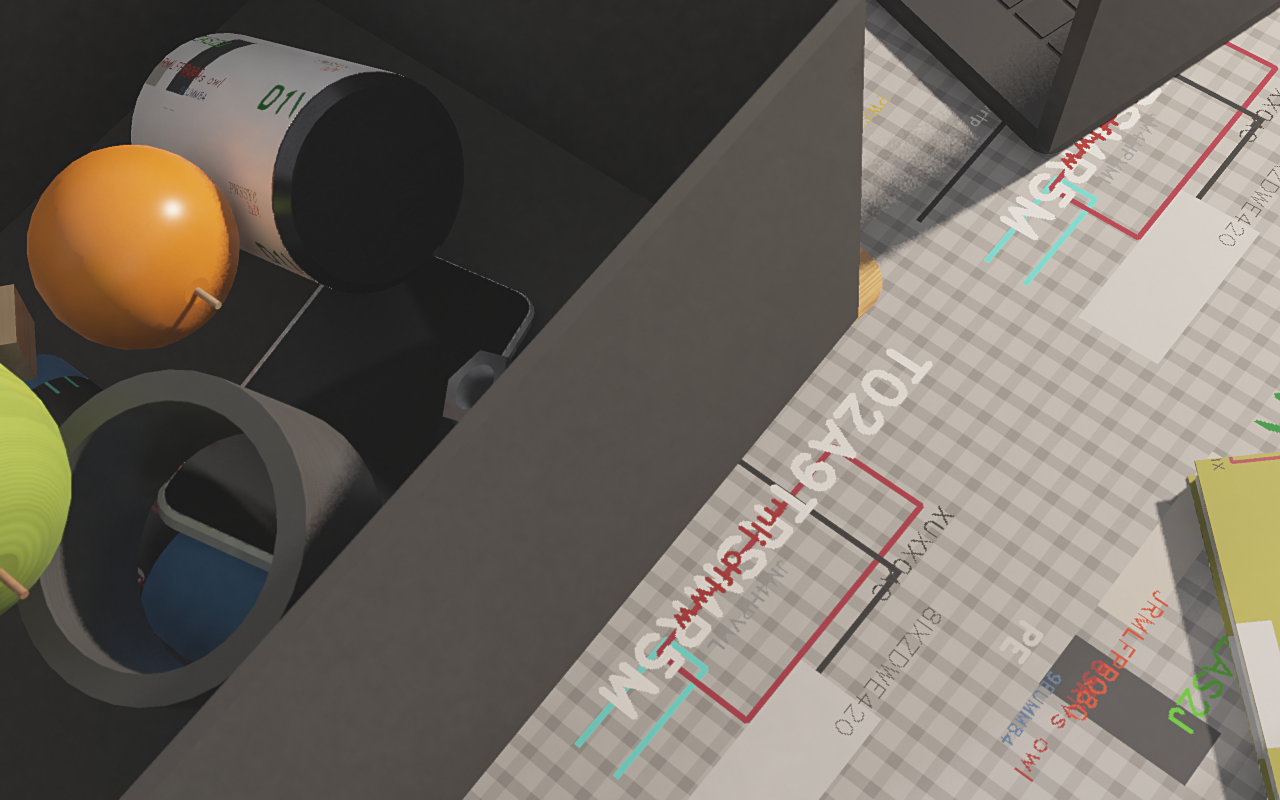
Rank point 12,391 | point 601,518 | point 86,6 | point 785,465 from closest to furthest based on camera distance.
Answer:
point 12,391
point 601,518
point 785,465
point 86,6

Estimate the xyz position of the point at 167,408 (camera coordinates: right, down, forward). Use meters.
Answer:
(-0.135, 0.002, 0.467)

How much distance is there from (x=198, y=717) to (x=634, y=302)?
0.488ft

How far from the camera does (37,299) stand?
62.5 cm

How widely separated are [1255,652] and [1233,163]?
19.4cm

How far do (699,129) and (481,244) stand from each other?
0.110 metres

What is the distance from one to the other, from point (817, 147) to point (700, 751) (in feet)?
0.637

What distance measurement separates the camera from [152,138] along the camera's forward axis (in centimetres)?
57.3

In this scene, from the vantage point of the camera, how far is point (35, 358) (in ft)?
1.814

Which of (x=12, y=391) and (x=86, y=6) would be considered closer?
(x=12, y=391)

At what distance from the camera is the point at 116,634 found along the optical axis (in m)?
0.478

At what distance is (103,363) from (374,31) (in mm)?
174

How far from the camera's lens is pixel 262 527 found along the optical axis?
0.504 m

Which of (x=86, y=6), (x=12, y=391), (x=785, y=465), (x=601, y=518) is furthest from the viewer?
(x=86, y=6)

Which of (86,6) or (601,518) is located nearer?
(601,518)

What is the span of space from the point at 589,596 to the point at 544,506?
0.251 ft

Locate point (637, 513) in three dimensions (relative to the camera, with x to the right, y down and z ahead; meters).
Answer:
(-0.001, 0.035, 0.510)

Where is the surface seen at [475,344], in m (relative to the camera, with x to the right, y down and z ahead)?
(-0.058, -0.019, 0.573)

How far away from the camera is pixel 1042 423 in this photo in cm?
56.1

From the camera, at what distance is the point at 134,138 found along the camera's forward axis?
0.583m

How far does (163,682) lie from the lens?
0.440 m

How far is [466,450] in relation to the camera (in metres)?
0.390

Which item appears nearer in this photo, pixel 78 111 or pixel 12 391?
pixel 12 391
